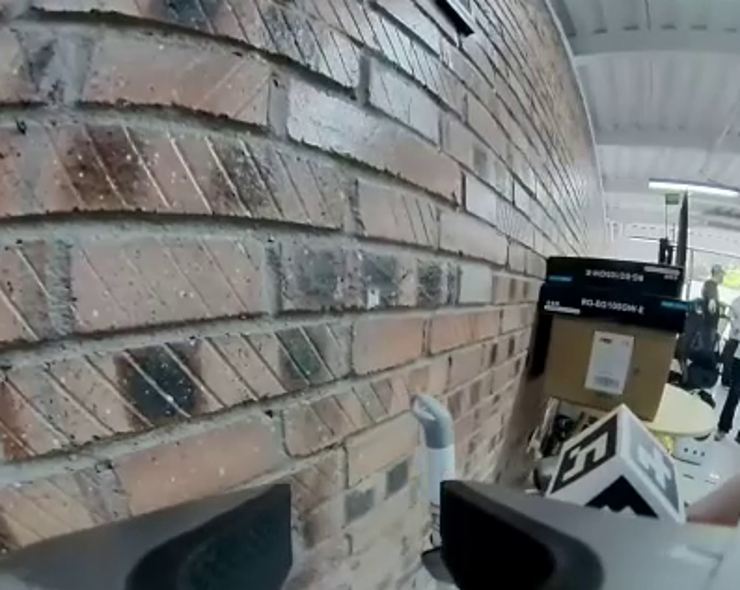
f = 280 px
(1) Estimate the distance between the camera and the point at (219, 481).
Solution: 15.1 cm
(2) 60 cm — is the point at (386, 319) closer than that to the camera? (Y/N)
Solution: Y
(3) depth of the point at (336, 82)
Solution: 20.2 cm
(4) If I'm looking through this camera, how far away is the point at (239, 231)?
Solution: 16.2 cm
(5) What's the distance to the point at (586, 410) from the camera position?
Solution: 59.1 cm
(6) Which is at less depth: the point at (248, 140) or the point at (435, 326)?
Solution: the point at (248, 140)
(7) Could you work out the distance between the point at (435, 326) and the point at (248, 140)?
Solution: 26.0 cm
